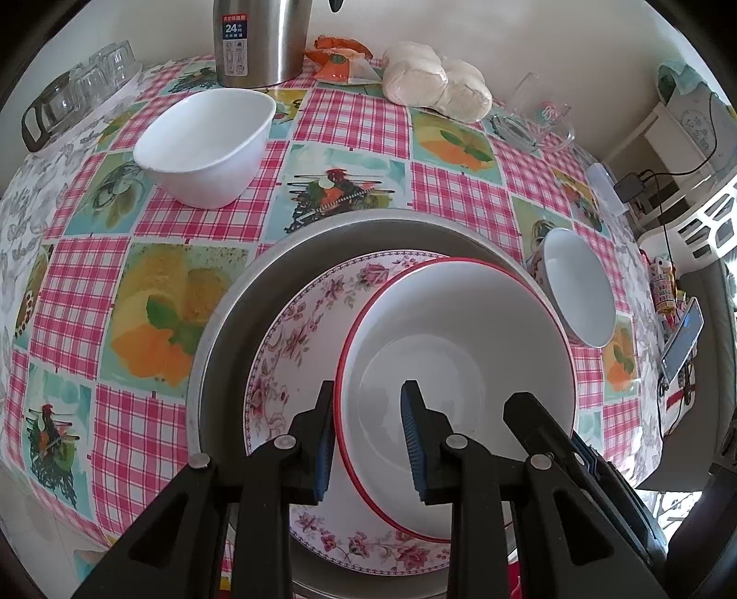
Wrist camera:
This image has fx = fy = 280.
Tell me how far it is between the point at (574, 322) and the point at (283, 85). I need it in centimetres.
43.9 centimetres.
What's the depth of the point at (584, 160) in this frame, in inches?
15.9 inches.
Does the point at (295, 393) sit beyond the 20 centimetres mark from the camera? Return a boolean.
False
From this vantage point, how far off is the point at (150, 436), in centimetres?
14.1 centimetres.
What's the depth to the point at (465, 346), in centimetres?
15.3 centimetres.
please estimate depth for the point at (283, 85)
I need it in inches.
10.5 inches.
